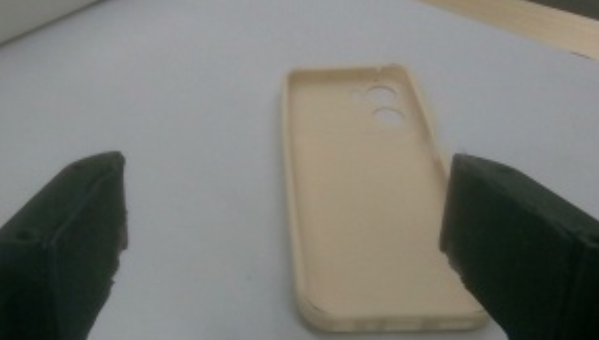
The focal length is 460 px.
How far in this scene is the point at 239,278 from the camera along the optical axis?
202mm

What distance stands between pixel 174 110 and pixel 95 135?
5.1 centimetres

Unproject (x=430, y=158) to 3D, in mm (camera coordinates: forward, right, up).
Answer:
(250, 68, 6)

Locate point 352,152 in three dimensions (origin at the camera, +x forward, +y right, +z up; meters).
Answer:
(0.253, 0.028, 0.010)

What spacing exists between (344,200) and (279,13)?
0.192 metres

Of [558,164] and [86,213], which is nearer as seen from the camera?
[86,213]

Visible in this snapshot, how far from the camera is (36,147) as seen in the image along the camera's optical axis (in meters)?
0.252

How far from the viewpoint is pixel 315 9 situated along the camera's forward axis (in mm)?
363

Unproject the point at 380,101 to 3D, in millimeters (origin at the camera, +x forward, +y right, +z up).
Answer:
(283, 48, 42)

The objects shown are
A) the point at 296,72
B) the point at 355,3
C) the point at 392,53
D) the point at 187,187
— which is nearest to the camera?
the point at 187,187

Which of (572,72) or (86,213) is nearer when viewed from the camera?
(86,213)

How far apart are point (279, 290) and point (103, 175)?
13.1 cm

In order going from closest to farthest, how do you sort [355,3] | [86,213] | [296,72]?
[86,213] → [296,72] → [355,3]

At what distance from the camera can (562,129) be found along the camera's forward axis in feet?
0.885

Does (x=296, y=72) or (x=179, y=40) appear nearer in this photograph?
(x=296, y=72)

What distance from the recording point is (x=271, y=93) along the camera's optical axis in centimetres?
28.9

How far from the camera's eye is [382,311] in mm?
191

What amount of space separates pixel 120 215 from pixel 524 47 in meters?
0.317

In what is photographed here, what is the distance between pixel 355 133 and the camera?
0.264 meters

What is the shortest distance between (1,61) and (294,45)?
21.9 centimetres

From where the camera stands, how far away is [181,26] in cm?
34.4

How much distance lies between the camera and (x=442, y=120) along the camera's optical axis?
0.274m

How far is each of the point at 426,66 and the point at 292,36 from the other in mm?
97
